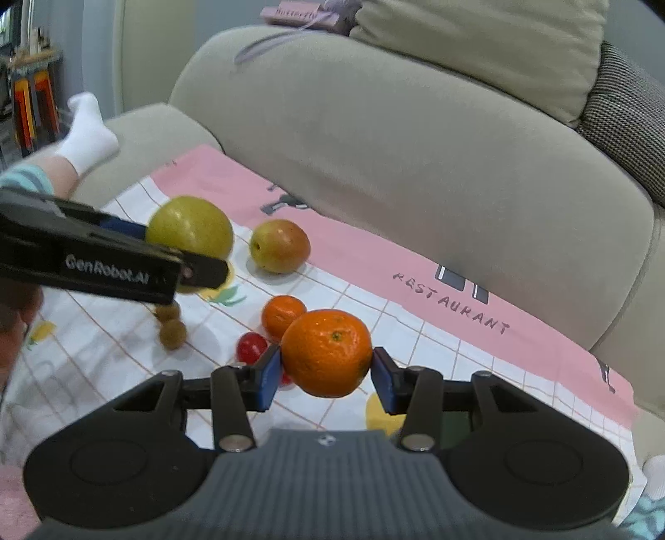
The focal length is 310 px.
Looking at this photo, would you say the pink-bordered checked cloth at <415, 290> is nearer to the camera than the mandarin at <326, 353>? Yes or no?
no
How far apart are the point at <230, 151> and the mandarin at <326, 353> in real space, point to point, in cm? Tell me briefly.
About 52.8 centimeters.
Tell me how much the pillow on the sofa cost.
I can't tell the pillow's price from a photo.
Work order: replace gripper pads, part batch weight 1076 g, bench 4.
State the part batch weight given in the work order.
The part batch weight is 1076 g.
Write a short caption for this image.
Gripper picking up fruit on a sofa
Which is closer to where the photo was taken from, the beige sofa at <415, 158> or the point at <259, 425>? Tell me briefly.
Should be the point at <259, 425>.
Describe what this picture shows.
A black gripper holds an orange fruit above a checked cloth with a pink border on a beige sofa, with other fruit and a second gripper nearby.
